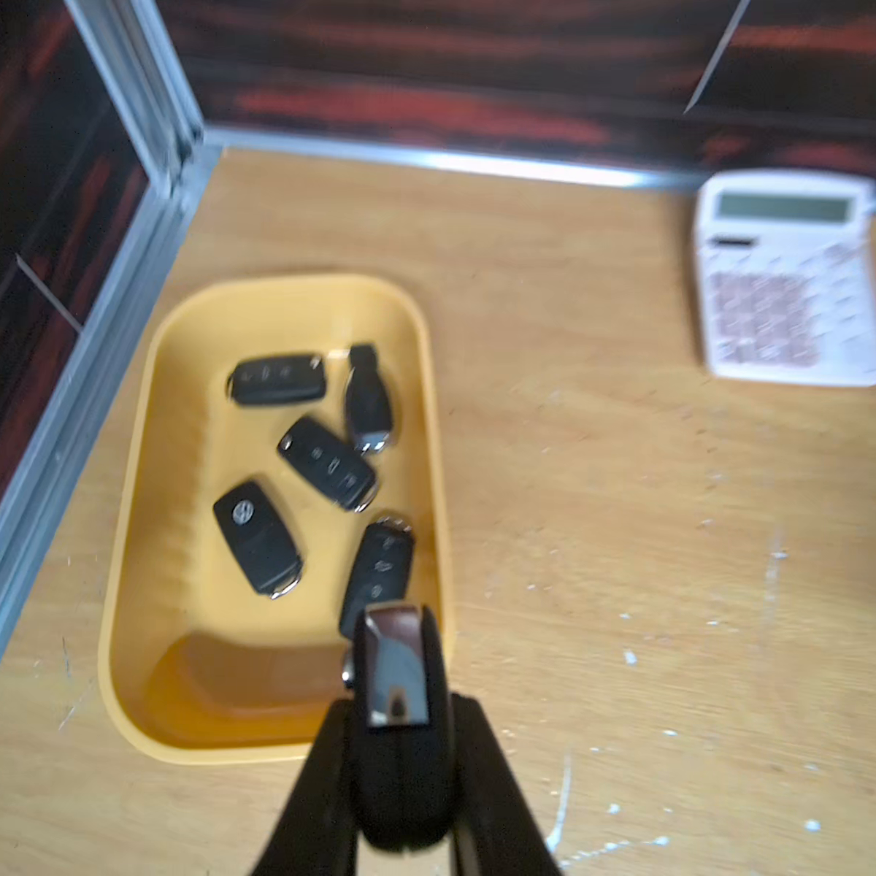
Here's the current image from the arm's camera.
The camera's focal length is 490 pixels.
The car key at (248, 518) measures 3.4 centimeters across.
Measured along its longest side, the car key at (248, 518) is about 6.7 centimeters.
